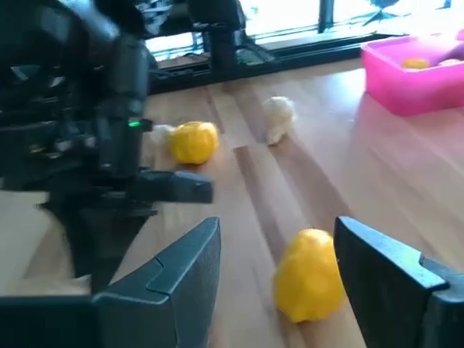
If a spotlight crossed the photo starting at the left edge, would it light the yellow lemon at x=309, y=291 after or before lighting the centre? After.
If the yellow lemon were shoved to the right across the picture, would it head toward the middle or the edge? The edge.
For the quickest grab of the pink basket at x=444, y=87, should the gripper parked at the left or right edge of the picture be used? Right.
